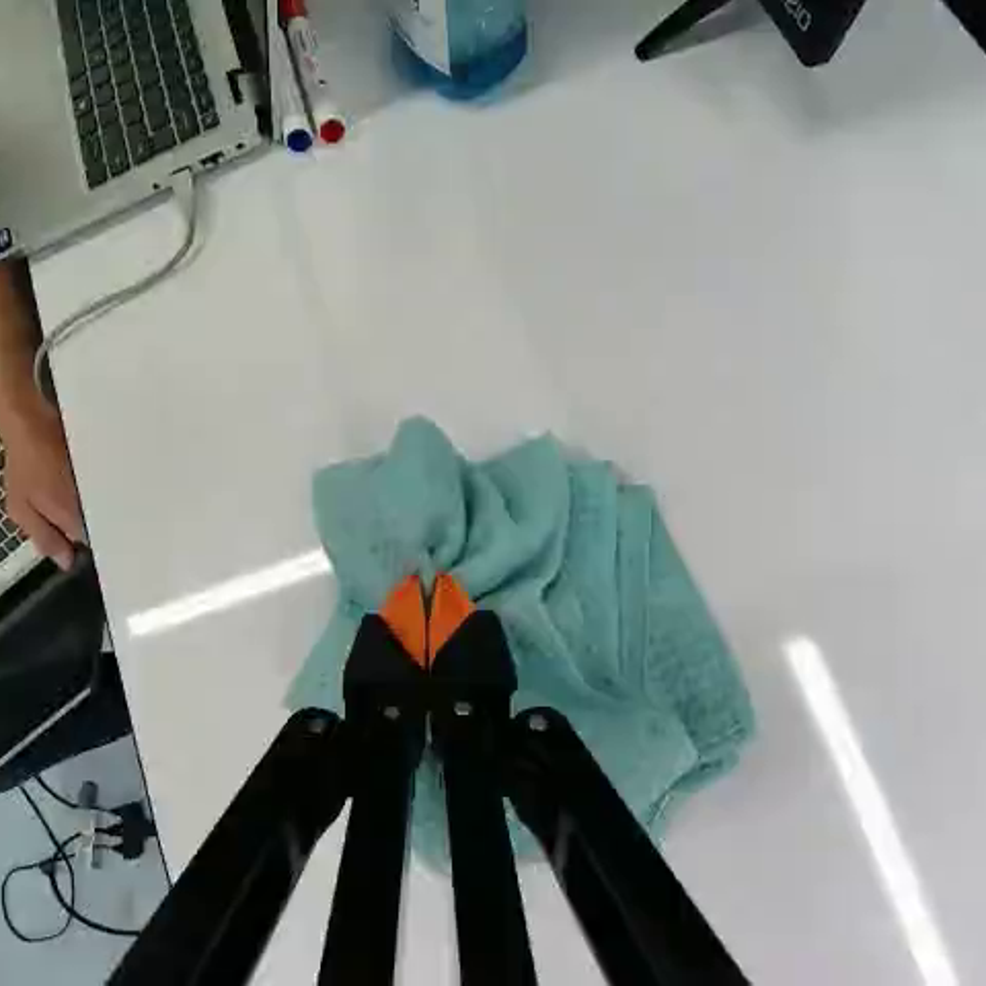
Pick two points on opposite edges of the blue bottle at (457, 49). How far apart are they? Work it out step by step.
Real size ≈ 7.5 cm
Opposite edges: (399, 49), (524, 49)
Size in the image = 524 - 399 = 125 px
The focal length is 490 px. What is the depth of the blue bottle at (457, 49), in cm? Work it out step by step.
Distance from the camera = focal length · real size / size in the image = 490 · 7.5 / 125 = 29.4 cm
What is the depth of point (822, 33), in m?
0.212
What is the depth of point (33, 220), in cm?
33.3
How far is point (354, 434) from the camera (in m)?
0.282
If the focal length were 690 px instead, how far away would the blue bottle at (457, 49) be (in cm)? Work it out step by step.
Distance from the camera = focal length · real size / size in the image = 690 · 7.5 / 125 = 41.4 cm
